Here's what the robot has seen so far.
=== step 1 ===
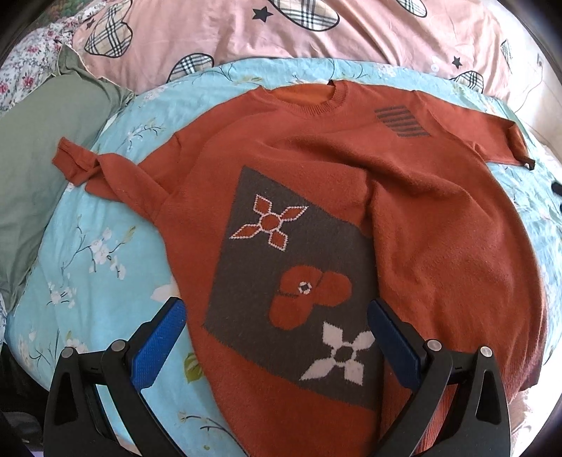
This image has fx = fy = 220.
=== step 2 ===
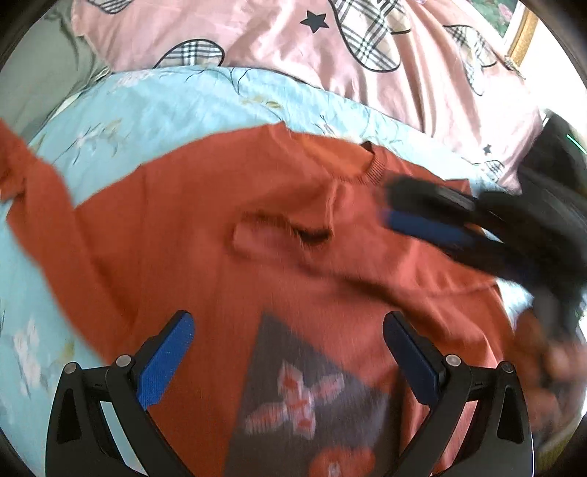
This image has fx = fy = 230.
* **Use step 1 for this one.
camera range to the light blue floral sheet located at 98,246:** 9.0 in
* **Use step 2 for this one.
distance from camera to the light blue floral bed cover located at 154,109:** 9.4 in
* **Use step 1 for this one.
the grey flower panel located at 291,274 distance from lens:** 7.5 in
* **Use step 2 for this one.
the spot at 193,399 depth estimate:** 4.3 in
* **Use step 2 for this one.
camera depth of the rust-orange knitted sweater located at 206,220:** 6.9 in
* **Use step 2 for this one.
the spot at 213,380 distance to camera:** 4.7 in
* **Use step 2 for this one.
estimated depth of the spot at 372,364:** 6.3 in
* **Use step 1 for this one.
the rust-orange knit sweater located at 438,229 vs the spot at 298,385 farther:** The rust-orange knit sweater located at 438,229
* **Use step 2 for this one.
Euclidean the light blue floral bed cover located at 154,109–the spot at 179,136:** 3.4 in
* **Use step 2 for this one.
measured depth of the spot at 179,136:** 9.1 in
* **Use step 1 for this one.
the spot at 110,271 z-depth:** 8.2 in
